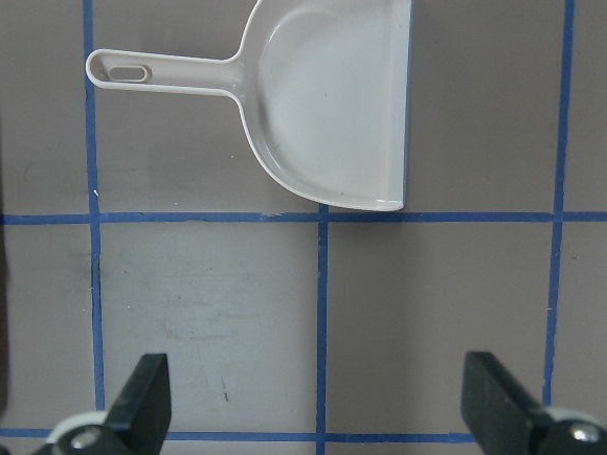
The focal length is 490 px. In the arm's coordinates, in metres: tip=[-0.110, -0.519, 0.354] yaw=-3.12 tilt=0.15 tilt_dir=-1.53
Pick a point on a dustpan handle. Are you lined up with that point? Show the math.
Dustpan handle: at (127, 70)
Where the gripper would land: (300, 266)
Offset right in the picture: about -0.152 m
Offset up in the picture: about 0.182 m
Picture right, in the arm's axes = (cos(yaw), sin(yaw)) = (cos(-3.12), sin(-3.12)) = (-1.000, -0.022)
Picture up, in the arm's axes = (-sin(yaw), cos(yaw)) = (0.022, -1.000)
Move = offset right * picture right + offset up * picture up = -0.152 * (-1.000, -0.022) + 0.182 * (0.022, -1.000) = (0.156, -0.179) m
New position = tip + move = (-0.110, -0.519) + (0.156, -0.179) = (0.046, -0.698) m
Distance to move = sqrt(0.156^2 + (-0.179)^2) = 0.237 m
Lined up (within 0.02 m)? 0.237 >= 0.02, so no
